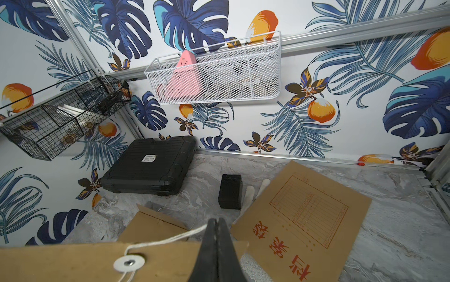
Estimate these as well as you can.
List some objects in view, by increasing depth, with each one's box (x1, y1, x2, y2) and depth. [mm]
1. white wire basket: [144, 31, 281, 105]; 373 mm
2. brown kraft document envelope: [230, 161, 371, 282]; 439 mm
3. pink plastic object: [165, 50, 202, 98]; 448 mm
4. small black box: [218, 174, 243, 210]; 515 mm
5. black wire basket: [0, 70, 131, 161]; 556 mm
6. black plastic tool case: [101, 136, 196, 196]; 673 mm

